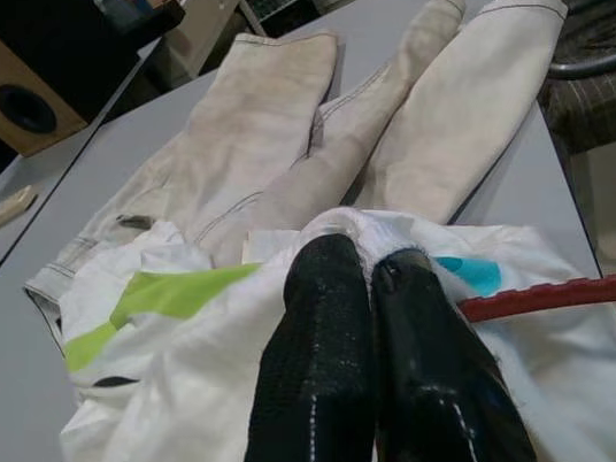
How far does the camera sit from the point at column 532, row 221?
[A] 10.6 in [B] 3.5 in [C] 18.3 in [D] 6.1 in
[A]

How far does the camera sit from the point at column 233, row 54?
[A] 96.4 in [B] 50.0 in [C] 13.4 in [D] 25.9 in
[D]

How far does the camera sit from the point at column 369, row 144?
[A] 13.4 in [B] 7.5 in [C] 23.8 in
[A]

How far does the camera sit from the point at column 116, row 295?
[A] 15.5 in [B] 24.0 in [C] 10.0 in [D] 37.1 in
[A]

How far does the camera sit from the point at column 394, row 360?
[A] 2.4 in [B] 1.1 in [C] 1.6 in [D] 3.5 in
[A]

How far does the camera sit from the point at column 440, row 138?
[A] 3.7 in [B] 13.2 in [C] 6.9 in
[B]

